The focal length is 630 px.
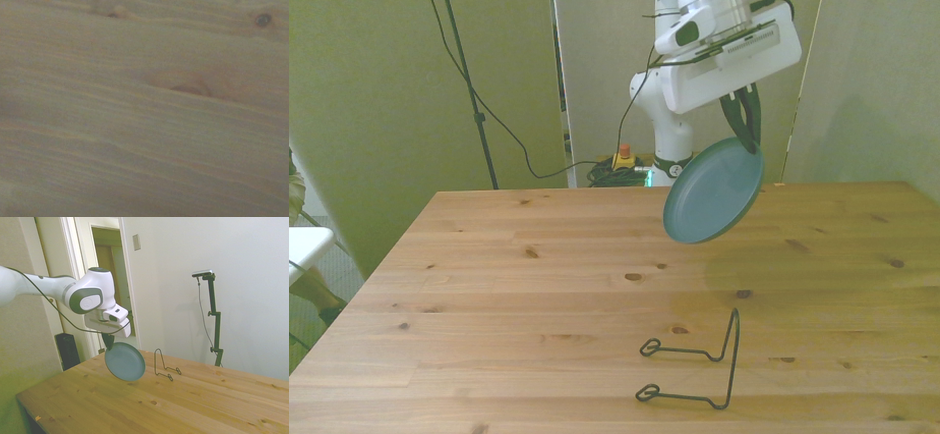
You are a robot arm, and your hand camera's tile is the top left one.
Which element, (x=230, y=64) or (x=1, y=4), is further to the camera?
(x=1, y=4)

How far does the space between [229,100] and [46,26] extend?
0.161m

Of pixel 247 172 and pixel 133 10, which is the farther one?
pixel 133 10

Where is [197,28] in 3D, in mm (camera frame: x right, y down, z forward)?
(37, -56, 450)

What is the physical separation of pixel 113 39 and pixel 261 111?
0.127 meters

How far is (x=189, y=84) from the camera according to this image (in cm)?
43.7

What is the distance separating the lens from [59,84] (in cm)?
47.4

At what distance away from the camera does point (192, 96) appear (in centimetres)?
43.3

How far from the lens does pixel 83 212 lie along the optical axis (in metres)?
0.431

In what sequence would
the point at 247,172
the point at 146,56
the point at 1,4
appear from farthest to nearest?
the point at 1,4
the point at 146,56
the point at 247,172

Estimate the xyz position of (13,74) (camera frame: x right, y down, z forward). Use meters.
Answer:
(-0.098, -0.025, 0.492)

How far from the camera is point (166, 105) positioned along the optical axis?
1.434 ft

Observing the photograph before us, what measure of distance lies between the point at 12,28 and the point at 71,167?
0.130 meters

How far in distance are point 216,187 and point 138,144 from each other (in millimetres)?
64

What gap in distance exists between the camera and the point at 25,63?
1.613 feet

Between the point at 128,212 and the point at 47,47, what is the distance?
14.8 centimetres

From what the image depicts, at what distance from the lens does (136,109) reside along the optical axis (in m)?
0.444

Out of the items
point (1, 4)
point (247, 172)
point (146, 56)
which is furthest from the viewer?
point (1, 4)

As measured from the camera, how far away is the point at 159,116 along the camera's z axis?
436 millimetres

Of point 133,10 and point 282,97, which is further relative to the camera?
point 133,10

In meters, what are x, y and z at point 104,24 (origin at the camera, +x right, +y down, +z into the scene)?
(-0.030, -0.062, 0.479)

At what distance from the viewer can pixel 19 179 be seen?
0.458 m

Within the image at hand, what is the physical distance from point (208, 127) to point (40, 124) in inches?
5.02
